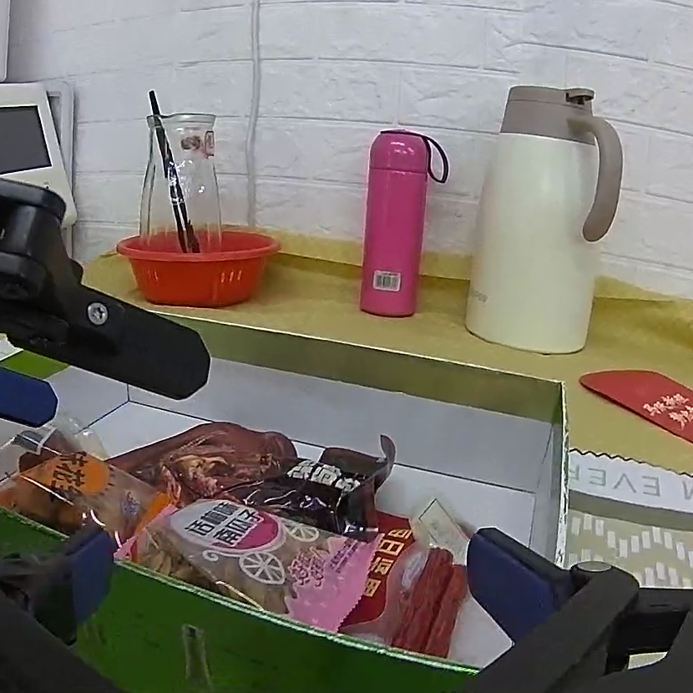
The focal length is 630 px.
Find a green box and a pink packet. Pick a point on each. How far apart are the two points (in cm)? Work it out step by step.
Green box: at (483, 441), depth ≈ 32.9 cm
Pink packet: at (292, 569), depth ≈ 19.9 cm
Gap in the image plane ≈ 10.7 cm
Depth gap = 32.9 - 19.9 = 13.0 cm
Total distance = √(gap in the image plane² + depth gap²) = √(10.7² + 13.0²) = 16.8 cm
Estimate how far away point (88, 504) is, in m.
0.233
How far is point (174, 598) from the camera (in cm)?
16.0
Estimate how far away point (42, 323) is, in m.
0.123
